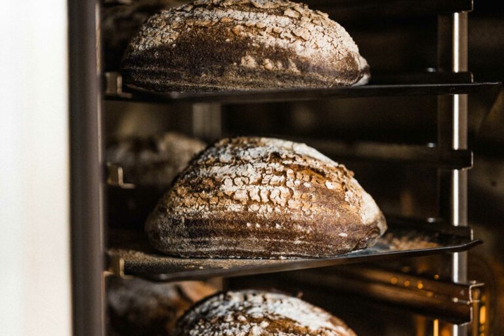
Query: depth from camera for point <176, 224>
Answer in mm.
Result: Around 1356 mm
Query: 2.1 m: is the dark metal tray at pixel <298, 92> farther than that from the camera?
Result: No
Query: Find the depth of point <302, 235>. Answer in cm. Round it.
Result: Around 132 cm
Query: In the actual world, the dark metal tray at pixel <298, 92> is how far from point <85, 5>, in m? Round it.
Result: Around 0.27 m
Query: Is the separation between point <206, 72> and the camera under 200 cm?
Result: Yes
